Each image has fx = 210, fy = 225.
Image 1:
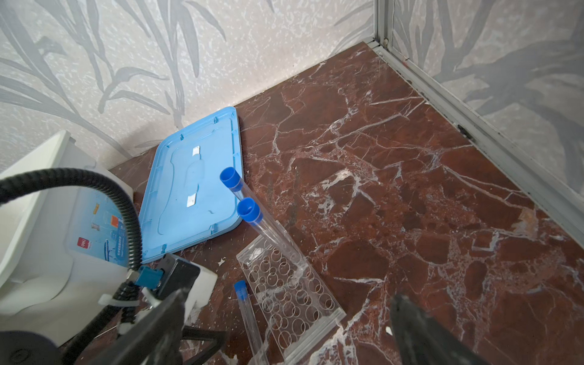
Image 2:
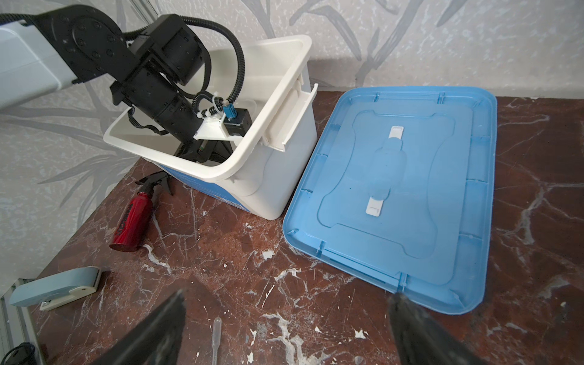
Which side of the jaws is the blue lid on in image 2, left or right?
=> right
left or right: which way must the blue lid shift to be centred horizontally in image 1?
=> right
